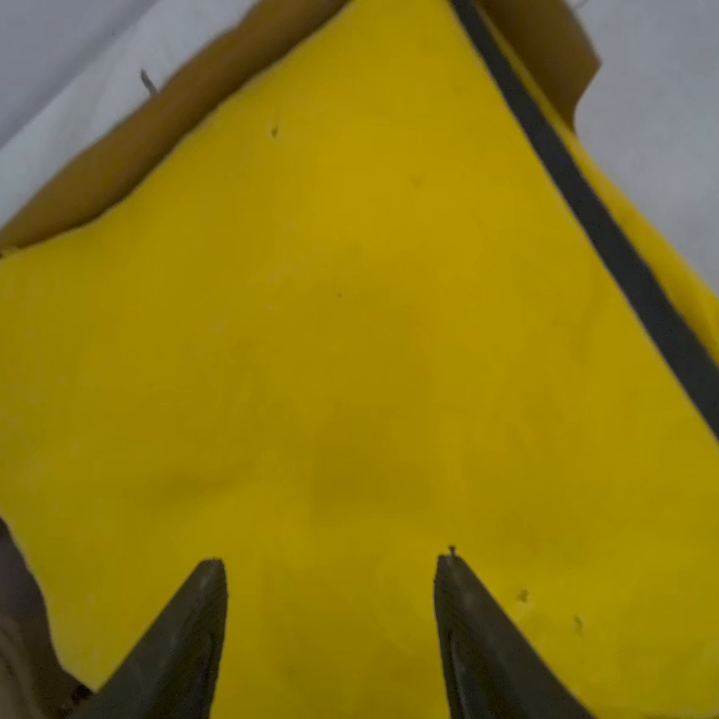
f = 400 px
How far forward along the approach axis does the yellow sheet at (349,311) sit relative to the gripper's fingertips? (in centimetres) approx. 6.6 cm
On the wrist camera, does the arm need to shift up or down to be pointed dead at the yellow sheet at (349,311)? up
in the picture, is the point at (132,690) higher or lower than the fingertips lower
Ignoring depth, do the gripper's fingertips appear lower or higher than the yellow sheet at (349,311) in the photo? lower
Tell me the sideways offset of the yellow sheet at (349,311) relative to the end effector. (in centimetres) right 1.0 cm
